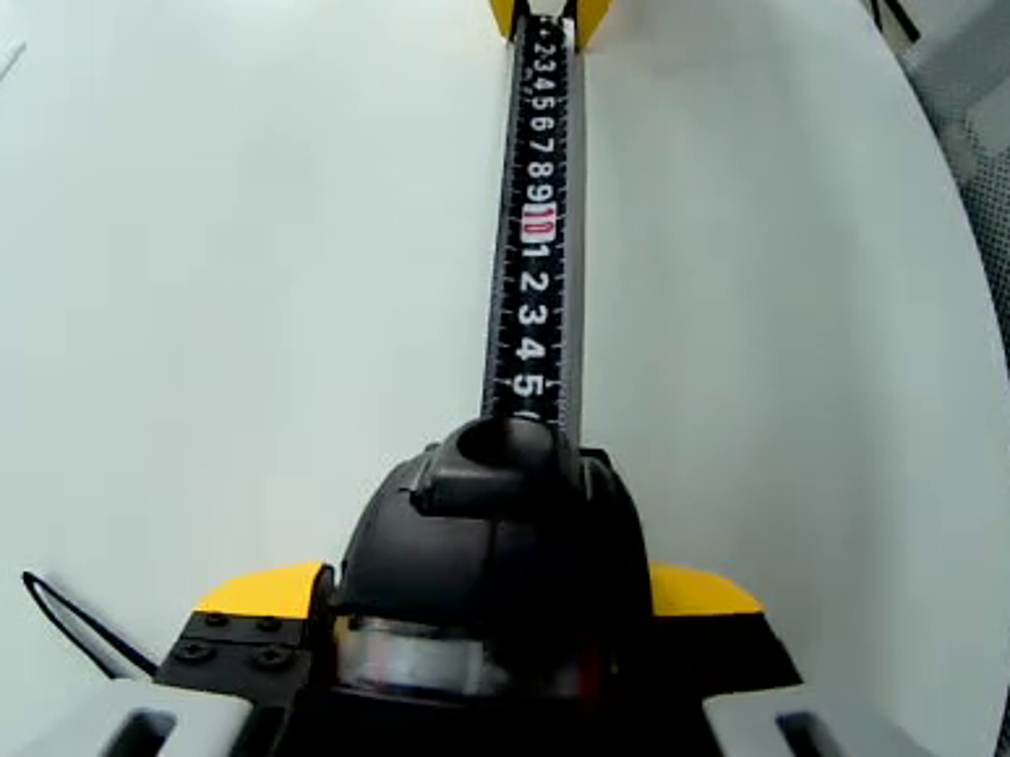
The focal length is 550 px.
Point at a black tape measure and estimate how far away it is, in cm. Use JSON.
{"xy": [533, 366], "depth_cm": 14.5}
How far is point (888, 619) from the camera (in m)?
0.117
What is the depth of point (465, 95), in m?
0.197
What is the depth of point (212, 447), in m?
0.142
